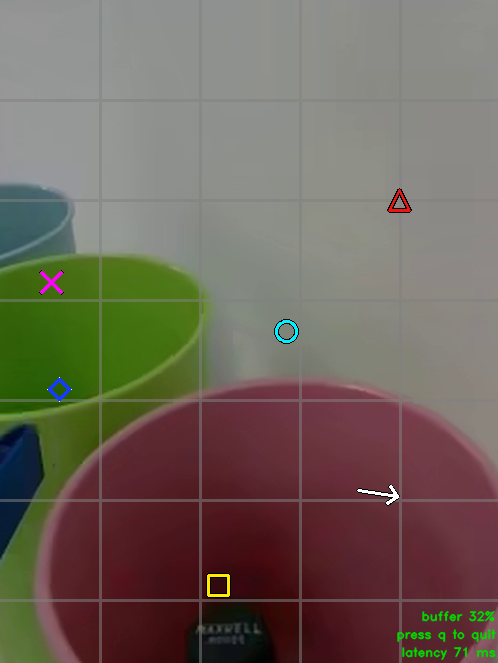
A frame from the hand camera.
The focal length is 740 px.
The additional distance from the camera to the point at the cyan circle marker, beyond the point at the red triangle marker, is 14.6cm.
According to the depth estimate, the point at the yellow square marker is 37.7cm from the camera.
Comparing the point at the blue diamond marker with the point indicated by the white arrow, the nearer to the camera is the point indicated by the white arrow.
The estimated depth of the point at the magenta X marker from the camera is 47.2cm.
